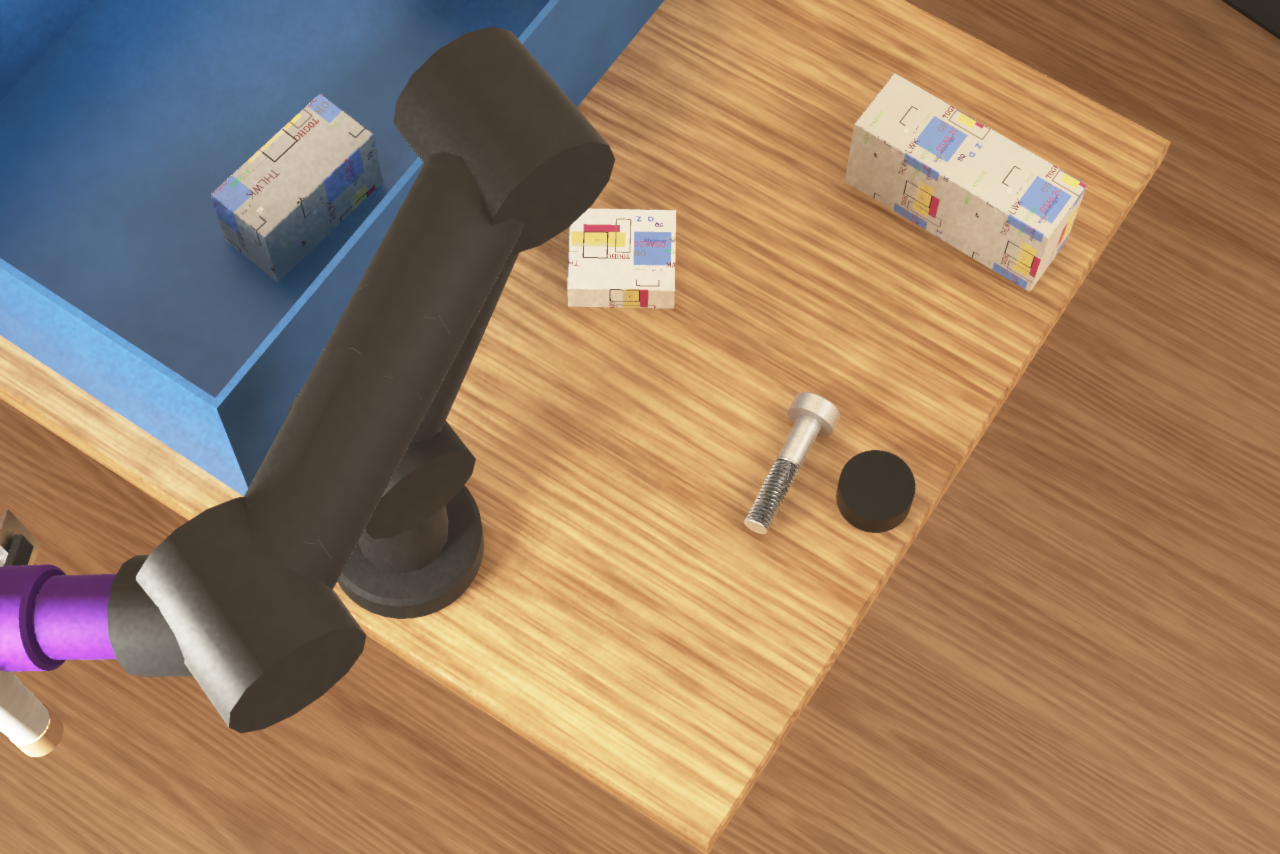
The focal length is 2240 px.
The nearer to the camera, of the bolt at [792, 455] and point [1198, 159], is the bolt at [792, 455].
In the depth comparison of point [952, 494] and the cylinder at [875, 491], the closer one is the cylinder at [875, 491].
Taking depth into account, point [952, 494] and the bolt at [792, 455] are 0.93 m apart.
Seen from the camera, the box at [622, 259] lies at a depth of 1.76 m.
